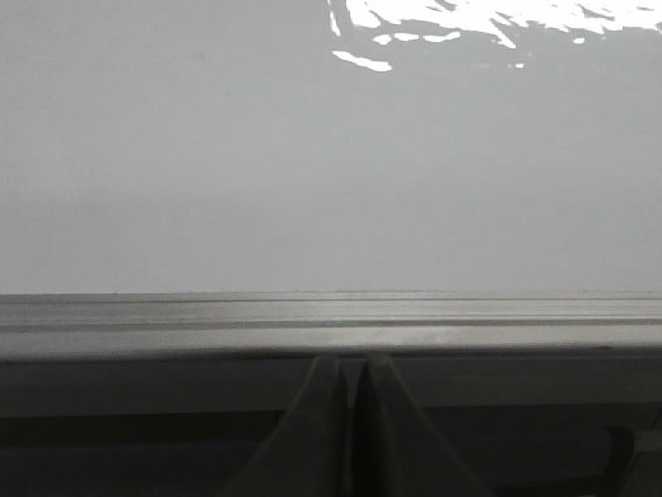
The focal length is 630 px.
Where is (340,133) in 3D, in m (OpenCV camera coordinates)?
(0.003, -0.038, 0.205)

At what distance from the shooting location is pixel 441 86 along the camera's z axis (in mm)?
208

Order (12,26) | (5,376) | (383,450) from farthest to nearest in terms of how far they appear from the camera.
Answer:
(12,26)
(5,376)
(383,450)

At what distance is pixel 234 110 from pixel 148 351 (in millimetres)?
79

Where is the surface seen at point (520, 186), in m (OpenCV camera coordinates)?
(0.063, -0.021, 0.207)

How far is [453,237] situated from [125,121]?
0.111m

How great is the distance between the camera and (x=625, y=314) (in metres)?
0.204

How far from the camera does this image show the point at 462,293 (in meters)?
0.203

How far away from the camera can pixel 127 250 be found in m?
0.197

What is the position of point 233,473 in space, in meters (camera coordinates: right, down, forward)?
(-0.035, 0.081, 0.235)

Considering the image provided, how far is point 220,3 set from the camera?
20.5 centimetres

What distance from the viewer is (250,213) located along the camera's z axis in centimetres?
20.0

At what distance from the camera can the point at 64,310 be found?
7.13 inches

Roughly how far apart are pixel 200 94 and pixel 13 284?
0.080 metres

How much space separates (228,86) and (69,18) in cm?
5.3

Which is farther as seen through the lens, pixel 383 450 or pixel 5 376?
pixel 5 376

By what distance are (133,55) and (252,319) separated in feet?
0.304

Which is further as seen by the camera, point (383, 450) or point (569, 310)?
point (569, 310)

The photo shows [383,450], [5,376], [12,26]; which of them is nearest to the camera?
[383,450]

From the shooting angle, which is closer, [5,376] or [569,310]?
[5,376]

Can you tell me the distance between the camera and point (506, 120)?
0.685 ft

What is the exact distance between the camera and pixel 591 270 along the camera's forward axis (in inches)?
8.13

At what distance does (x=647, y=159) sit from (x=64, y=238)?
0.192 m
